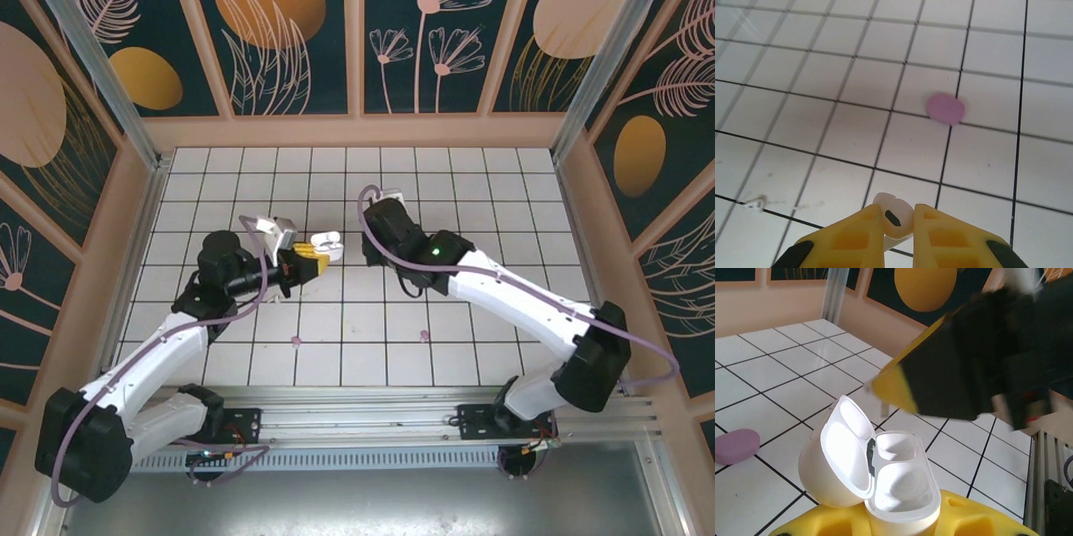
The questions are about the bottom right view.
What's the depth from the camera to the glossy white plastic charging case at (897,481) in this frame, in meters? About 0.084 meters from the camera.
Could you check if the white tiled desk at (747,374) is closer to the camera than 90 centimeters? Yes.
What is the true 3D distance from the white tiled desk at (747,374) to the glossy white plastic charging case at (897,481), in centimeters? roughly 51.3 centimeters
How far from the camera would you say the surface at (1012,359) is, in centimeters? I'd estimate 12.1 centimeters.
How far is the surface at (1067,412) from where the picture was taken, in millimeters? The surface at (1067,412) sits about 679 millimeters away.
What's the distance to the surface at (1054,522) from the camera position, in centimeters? Around 44.2 centimeters.
